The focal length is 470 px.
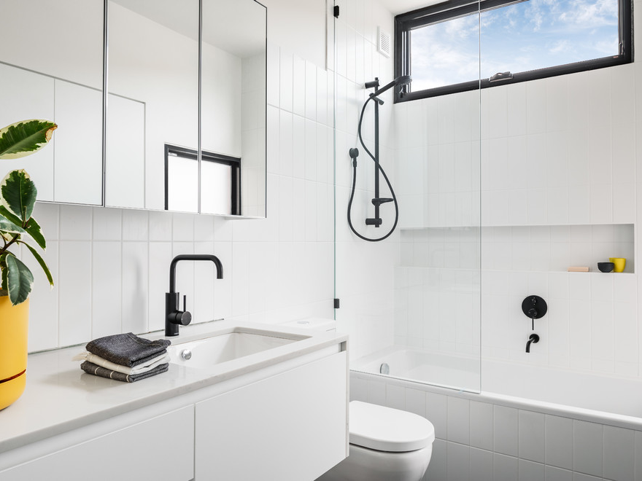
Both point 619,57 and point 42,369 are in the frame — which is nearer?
point 42,369

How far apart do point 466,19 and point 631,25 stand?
3.48 ft

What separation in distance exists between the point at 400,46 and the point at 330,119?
22.2 inches

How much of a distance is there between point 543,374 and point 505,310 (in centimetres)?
41

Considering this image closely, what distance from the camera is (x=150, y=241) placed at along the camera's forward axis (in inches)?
59.3

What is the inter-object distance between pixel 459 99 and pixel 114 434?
1.96 metres

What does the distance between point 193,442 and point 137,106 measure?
0.95m

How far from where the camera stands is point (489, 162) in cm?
296

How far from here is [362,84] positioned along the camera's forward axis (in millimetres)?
2482

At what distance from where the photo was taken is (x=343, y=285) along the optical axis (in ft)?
8.20

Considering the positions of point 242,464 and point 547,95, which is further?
point 547,95

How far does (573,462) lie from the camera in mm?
1831

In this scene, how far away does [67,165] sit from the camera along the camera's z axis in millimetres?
1197

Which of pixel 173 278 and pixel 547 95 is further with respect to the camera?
pixel 547 95

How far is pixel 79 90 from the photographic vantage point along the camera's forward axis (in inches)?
47.8

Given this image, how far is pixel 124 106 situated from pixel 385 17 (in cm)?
193

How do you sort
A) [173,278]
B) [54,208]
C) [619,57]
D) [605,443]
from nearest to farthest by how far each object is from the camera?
[54,208], [173,278], [605,443], [619,57]

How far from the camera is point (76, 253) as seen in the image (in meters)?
1.29

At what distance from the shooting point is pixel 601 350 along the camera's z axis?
2.67m

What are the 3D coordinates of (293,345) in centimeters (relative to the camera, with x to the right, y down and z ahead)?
(-8, 30, 132)

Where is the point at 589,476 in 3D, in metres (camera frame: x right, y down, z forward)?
(1.02, 0.90, 1.80)

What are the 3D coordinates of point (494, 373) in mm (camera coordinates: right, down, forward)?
(1046, 802, 2844)

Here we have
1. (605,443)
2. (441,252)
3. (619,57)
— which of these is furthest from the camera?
(619,57)
